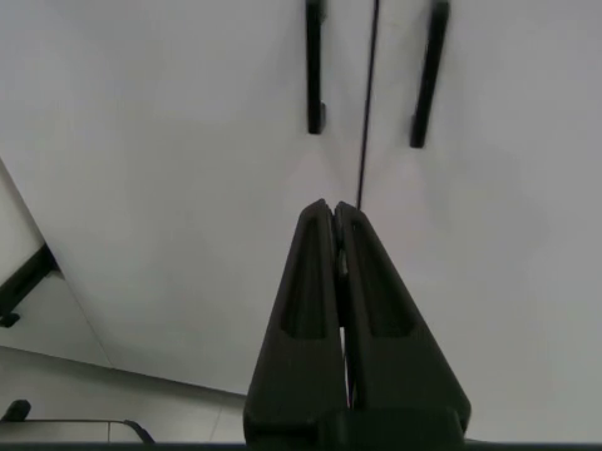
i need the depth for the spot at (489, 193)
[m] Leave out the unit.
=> 0.342
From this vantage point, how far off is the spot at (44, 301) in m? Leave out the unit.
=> 0.609
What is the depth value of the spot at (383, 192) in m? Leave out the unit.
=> 0.363
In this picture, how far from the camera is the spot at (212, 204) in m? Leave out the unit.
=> 0.415
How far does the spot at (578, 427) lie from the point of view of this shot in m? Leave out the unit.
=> 0.521
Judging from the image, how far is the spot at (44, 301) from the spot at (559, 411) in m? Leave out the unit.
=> 0.731
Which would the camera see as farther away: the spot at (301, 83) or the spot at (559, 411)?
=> spot at (559, 411)
